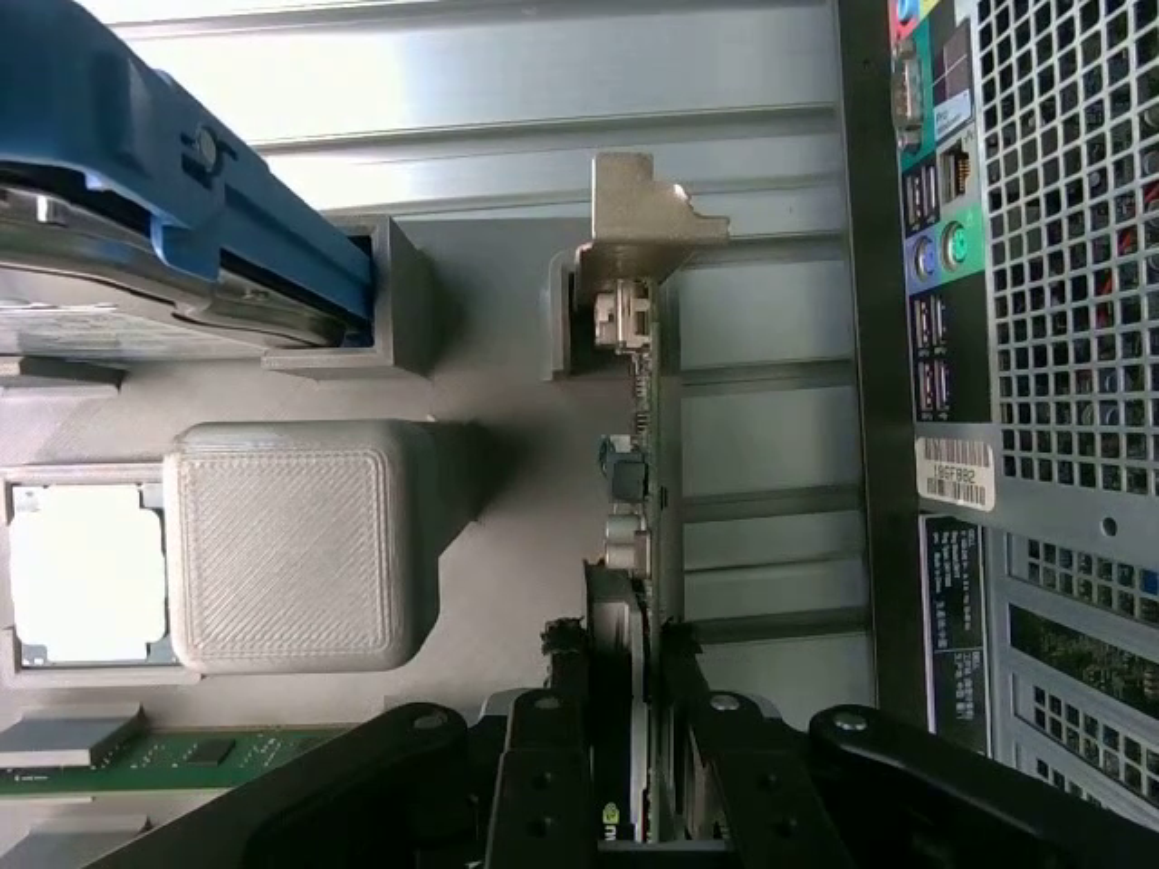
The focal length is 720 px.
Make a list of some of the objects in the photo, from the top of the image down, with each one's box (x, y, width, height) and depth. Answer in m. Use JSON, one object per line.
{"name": "gray plastic box", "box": [163, 420, 313, 253], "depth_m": 0.078}
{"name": "green RAM module", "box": [0, 728, 342, 70], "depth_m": 0.202}

